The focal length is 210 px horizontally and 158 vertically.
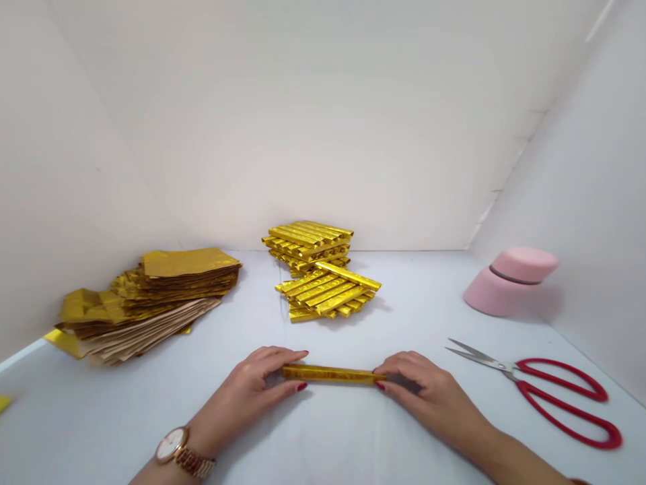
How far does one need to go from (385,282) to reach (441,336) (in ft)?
0.545

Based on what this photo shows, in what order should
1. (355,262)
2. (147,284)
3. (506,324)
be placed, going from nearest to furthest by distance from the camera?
(147,284)
(506,324)
(355,262)

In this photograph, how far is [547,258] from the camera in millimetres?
336

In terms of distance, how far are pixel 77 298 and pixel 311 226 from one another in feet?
1.510

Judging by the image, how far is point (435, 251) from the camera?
2.072 feet

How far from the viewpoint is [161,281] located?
14.21 inches

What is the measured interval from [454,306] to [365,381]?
0.263 m

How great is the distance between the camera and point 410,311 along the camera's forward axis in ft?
1.358

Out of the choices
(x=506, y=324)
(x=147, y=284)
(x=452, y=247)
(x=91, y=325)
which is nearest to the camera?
(x=91, y=325)

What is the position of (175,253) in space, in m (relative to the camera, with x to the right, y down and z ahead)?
(-0.353, 0.035, 0.475)

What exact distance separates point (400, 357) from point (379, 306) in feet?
0.483

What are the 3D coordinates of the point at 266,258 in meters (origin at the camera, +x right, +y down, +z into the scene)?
(-0.154, 0.058, 0.556)

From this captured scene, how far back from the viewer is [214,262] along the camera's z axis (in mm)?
453

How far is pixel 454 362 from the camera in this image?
32.3 cm

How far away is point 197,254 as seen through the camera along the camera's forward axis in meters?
0.485

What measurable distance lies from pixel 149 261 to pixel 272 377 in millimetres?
385

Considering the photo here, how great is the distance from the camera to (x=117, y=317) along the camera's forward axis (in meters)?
0.312

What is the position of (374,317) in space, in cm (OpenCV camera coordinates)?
(9.2, 18.3, 39.2)

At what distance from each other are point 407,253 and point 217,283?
505mm

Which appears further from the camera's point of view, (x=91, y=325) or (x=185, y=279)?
(x=185, y=279)

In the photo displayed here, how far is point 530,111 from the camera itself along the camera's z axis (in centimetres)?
45.5

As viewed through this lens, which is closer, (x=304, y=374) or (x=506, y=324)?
(x=304, y=374)
